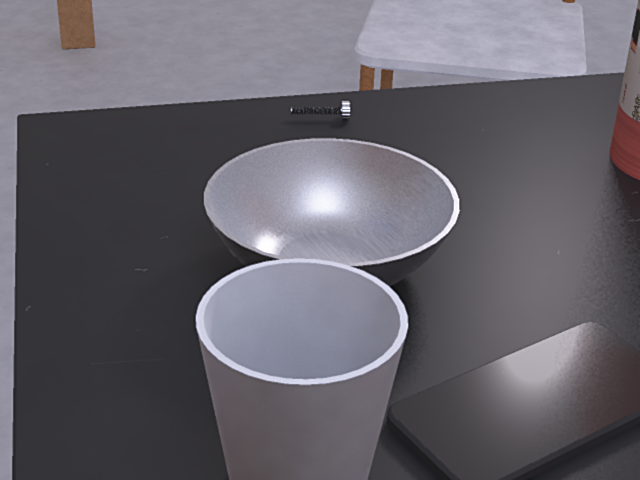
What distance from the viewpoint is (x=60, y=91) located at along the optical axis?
2.955m

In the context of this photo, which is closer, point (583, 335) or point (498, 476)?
point (498, 476)

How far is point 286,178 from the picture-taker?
672 mm

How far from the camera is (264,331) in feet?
1.584

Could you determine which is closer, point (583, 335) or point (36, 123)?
point (583, 335)

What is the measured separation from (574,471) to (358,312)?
5.07 inches

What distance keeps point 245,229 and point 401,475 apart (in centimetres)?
20.3

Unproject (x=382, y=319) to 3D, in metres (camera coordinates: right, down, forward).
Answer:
(0.027, 0.034, 0.461)

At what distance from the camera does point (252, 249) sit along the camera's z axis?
0.566 m

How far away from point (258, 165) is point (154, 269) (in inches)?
3.59

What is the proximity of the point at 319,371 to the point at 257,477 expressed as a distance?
66mm

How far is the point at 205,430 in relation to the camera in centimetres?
51.7

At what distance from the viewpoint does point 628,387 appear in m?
0.540

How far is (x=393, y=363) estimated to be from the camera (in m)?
0.426

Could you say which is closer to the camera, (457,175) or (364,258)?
(364,258)

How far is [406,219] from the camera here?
0.654 metres

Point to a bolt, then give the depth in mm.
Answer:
(326,110), 802 mm

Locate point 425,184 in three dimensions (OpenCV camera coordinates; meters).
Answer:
(0.063, -0.033, 0.650)
